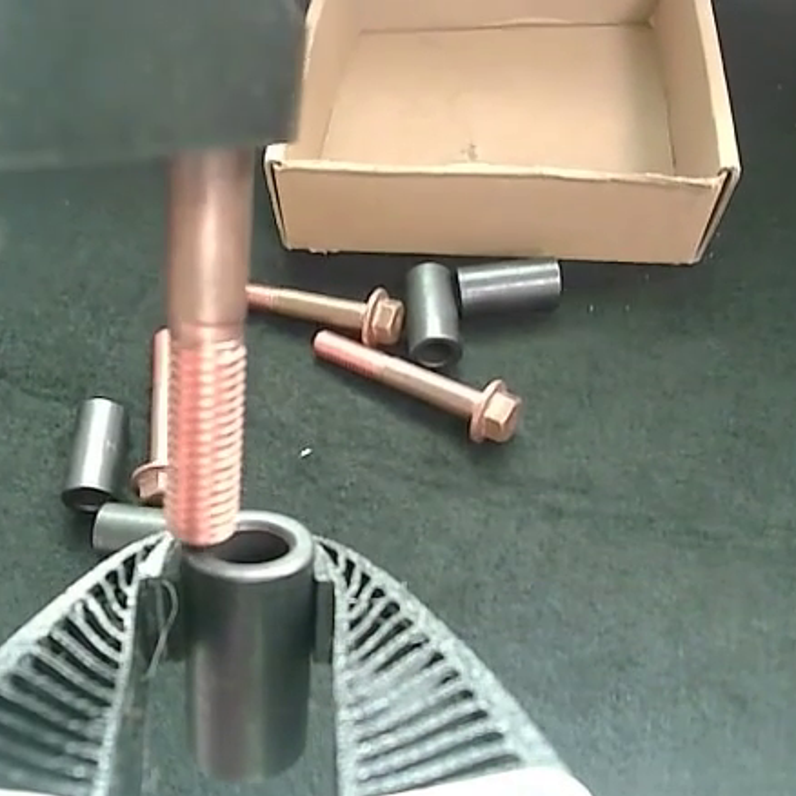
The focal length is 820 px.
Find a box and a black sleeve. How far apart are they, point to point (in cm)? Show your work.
Box: pixel (506, 182), depth ~ 27.6 cm
Black sleeve: pixel (248, 656), depth ~ 12.0 cm
Gap in the image plane ~ 14.2 cm
Depth gap = 27.6 - 12.0 = 15.6 cm
Total distance = sqrt(gap in the image plane**2 + depth gap**2) = sqrt(14.2**2 + 15.6**2) = 21.1 cm
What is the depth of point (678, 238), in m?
0.284
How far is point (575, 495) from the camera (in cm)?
25.0
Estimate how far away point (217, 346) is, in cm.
10.1
